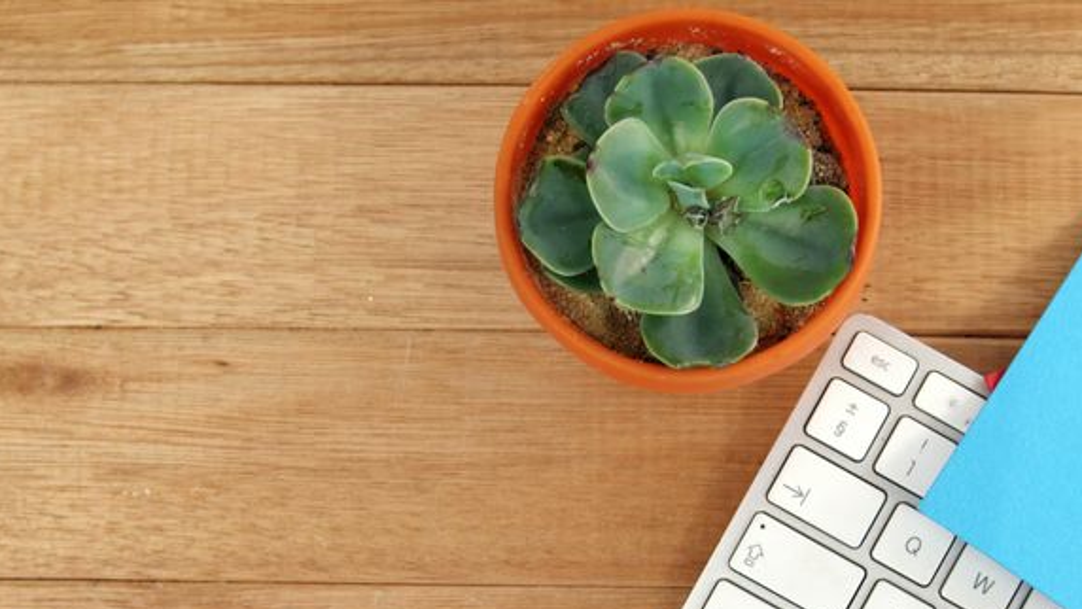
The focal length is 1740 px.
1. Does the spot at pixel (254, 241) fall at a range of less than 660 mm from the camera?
Yes
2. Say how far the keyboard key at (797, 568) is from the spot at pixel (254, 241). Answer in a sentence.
The keyboard key at (797, 568) and the spot at pixel (254, 241) are 154 mm apart.
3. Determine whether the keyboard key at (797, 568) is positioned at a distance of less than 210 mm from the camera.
No
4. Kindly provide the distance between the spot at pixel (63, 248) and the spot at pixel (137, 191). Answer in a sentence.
The distance of the spot at pixel (63, 248) from the spot at pixel (137, 191) is about 23 mm.
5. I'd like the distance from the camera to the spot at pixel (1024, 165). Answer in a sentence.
The spot at pixel (1024, 165) has a depth from the camera of 427 mm.
